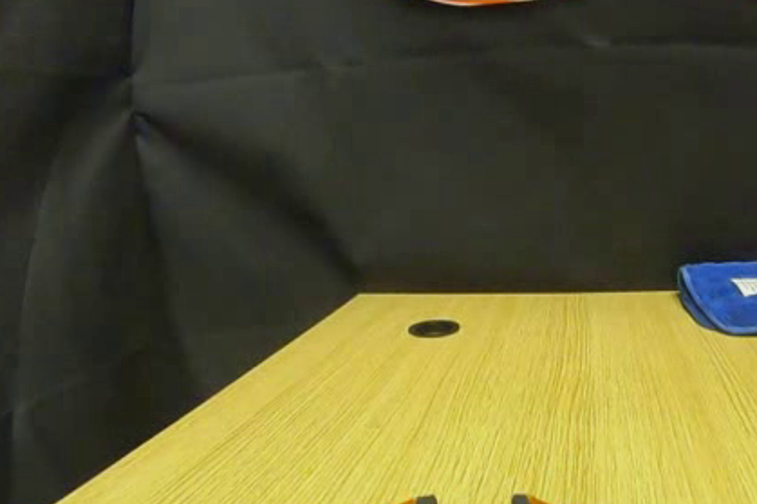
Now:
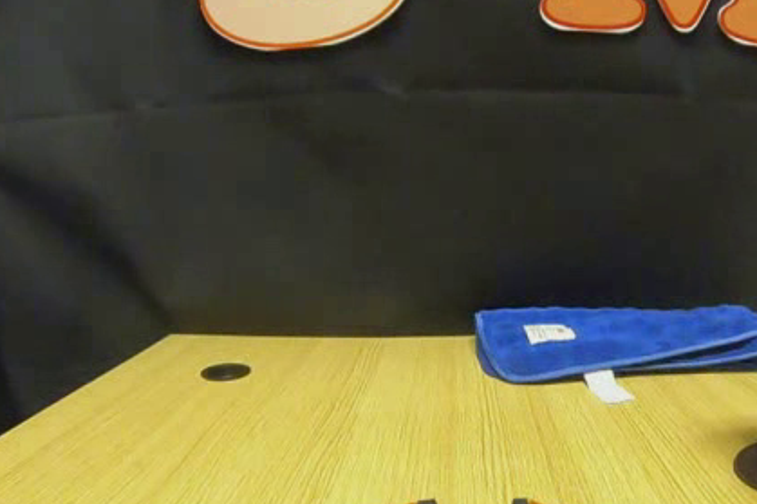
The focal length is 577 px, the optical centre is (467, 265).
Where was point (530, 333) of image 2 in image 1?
[740, 286]
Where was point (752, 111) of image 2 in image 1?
out of view
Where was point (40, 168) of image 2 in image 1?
[222, 128]
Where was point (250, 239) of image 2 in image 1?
[452, 196]
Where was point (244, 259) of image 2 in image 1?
[446, 216]
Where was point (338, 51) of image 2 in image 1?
[539, 6]
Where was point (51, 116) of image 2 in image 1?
[231, 75]
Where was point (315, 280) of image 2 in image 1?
[520, 237]
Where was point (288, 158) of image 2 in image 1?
[493, 113]
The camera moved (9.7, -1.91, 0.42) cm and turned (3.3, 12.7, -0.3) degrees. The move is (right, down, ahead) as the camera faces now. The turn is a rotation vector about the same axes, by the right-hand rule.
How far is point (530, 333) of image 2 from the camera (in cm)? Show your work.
In image 1: (740, 286)
Lens distortion: too large to triangulate
Depth ≈ 64.4 cm
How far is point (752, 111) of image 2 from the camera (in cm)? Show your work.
In image 1: out of view, so can't triangulate
Depth ≈ 59.6 cm
